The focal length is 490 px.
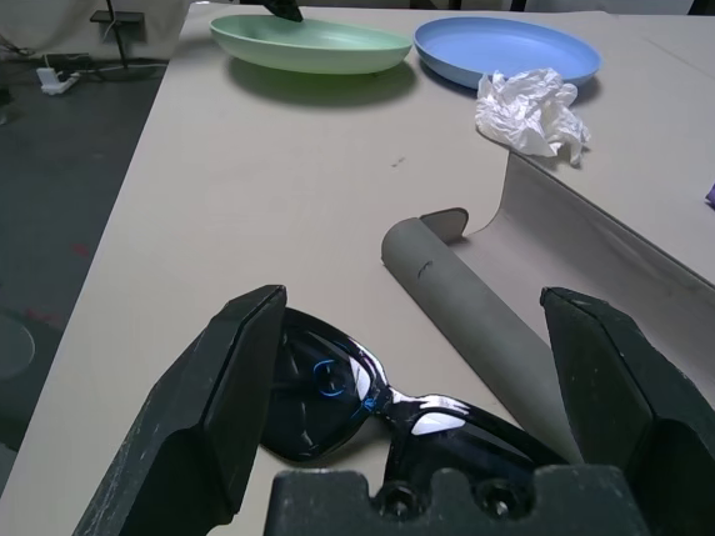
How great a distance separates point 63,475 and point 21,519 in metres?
0.02

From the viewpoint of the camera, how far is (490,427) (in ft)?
0.60

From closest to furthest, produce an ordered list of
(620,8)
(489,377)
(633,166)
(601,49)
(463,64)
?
(489,377) < (633,166) < (463,64) < (601,49) < (620,8)

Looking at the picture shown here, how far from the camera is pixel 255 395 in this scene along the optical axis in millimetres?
101

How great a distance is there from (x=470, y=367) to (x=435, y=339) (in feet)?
0.07

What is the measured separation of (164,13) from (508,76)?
214.7 cm

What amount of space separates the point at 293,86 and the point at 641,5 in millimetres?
1505

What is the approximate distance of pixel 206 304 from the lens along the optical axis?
242 millimetres

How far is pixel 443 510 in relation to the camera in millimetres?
59

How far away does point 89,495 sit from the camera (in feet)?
0.56

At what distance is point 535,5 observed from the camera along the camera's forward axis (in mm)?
1403

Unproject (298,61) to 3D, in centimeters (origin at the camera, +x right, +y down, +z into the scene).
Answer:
(-5.0, -17.3, 41.2)

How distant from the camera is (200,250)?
271 mm

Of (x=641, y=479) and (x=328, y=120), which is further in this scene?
(x=328, y=120)

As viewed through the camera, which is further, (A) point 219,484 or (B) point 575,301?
(B) point 575,301

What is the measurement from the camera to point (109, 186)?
163.8cm

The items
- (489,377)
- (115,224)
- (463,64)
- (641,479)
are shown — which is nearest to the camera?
(641,479)

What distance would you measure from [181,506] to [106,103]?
2.39 metres

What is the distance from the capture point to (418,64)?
513 millimetres

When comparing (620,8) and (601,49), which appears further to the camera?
(620,8)

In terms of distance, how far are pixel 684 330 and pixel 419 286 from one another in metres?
0.12

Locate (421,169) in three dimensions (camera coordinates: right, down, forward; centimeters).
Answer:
(4.6, -7.1, 35.3)

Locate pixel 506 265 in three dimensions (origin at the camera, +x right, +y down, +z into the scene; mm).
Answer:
(85, -2, 279)
